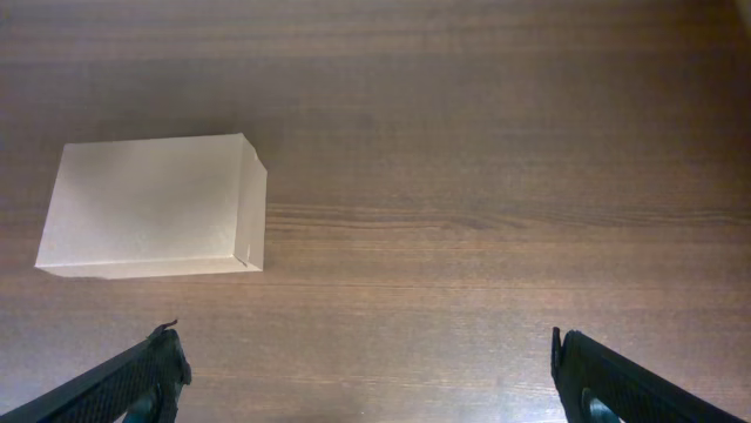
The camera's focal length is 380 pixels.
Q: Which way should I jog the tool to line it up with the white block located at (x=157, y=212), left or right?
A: Left
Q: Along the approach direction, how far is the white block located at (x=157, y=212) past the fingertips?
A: 0.271 m
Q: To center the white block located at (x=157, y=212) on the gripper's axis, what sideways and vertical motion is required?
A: Left 0.216 m / down 0.088 m
